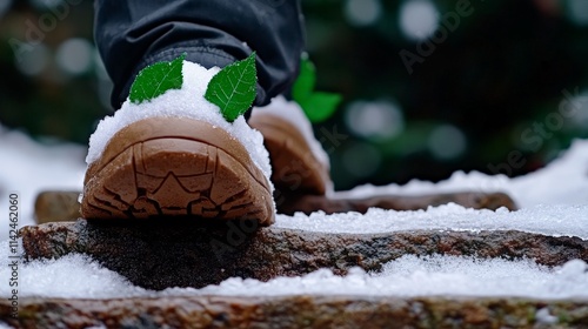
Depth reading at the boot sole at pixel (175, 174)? 67.9 cm
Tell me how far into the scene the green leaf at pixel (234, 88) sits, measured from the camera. 73.8 cm
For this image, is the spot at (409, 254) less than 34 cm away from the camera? nope
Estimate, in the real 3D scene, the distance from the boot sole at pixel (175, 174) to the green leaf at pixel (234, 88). 8.5 cm
